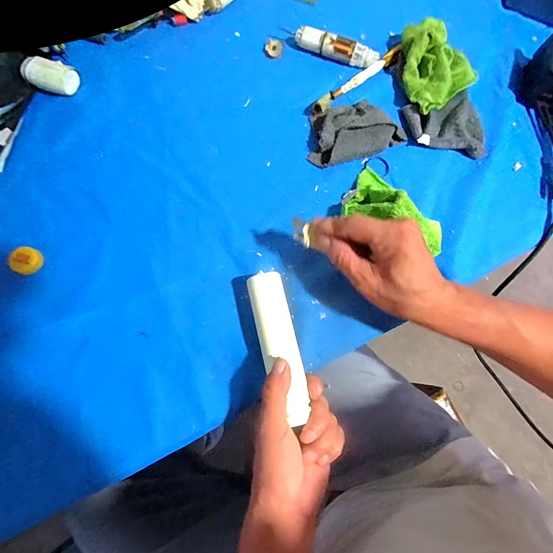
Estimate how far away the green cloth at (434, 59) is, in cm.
40.3
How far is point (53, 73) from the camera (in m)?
0.37
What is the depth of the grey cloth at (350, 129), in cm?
37.8
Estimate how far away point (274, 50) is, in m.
0.42
